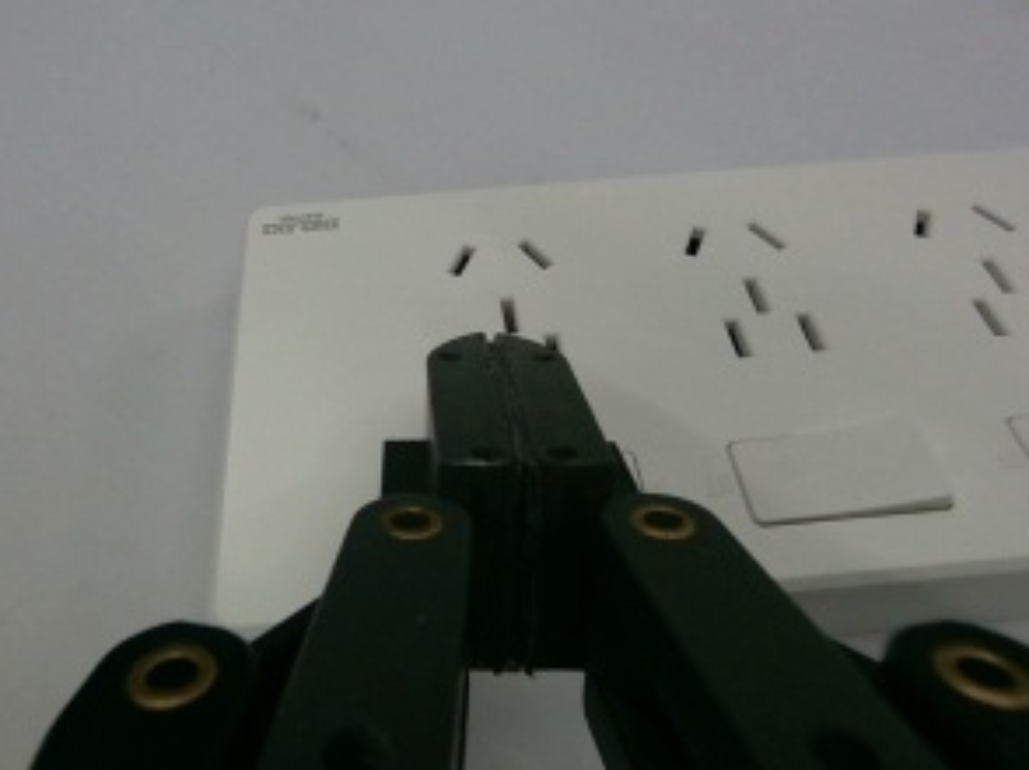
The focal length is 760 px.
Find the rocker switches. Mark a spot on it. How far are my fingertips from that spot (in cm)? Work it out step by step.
Where the fingertips would meet: at (482, 393), depth ≈ 11.2 cm
Rocker switches: at (838, 470), depth ≈ 11.2 cm
Forward = object depth − fingertip depth = 11.2 − 11.2 = 0.0 cm
Right of the fingertips ≈ 5.3 cm
Down from the fingertips ≈ 1.1 cm
Straight-line distance = √(forward² + right² + down²) = √(0.0² + 5.3² + 1.1²) = 5.4 cm
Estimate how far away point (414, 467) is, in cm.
8.8
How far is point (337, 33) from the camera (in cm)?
23.7
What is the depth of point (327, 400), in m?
0.124
